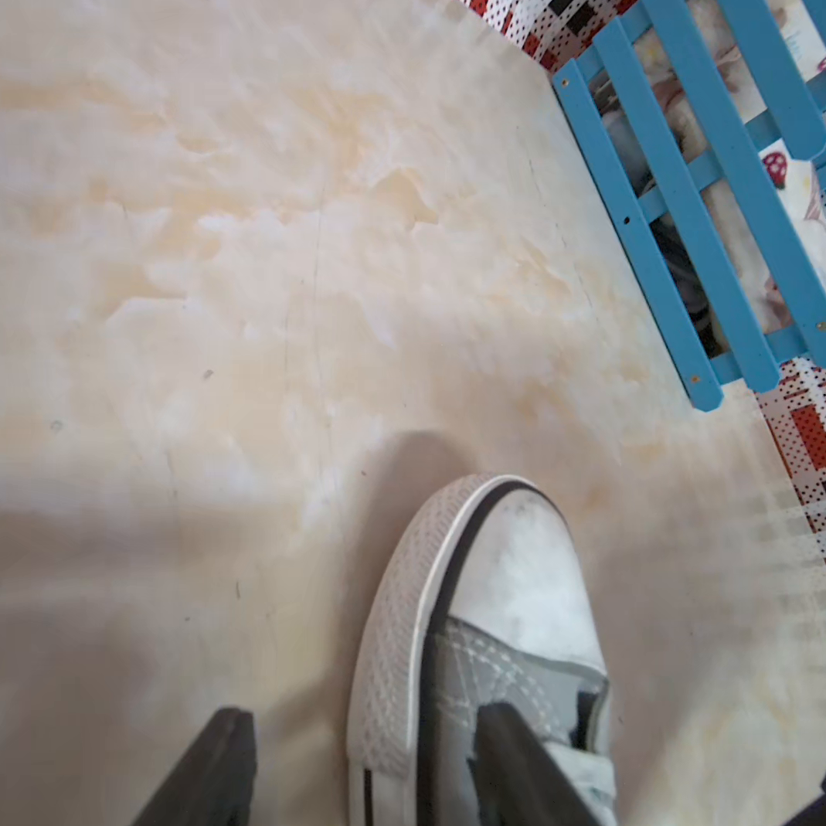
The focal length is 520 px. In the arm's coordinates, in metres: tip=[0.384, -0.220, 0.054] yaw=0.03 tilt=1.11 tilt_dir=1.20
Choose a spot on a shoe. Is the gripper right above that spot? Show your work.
Shoe: pixel (478, 632)
Where the gripper would land: (251, 738)
Offset right in the image ≈ 0.042 m
Offset up in the image ≈ 0.022 m
Image right, in the arm's axes = (cos(yaw), sin(yaw)) = (cos(0.03), sin(0.03)) = (1.000, 0.030)
Image up, in the arm's axes = (-sin(yaw), cos(yaw)) = (-0.030, 1.000)
Move = offset right · image right + offset up · image up = 0.042 · (1.000, 0.030) + 0.022 · (-0.030, 1.000) = (0.041, 0.023) m
Target = tip + move = (0.384, -0.220) + (0.041, 0.023) = (0.425, -0.197) m
Distance to move = √(0.041² + 0.023²) = 0.047 m
Lined up (within 0.02 m)? 0.047 ≥ 0.02, so no
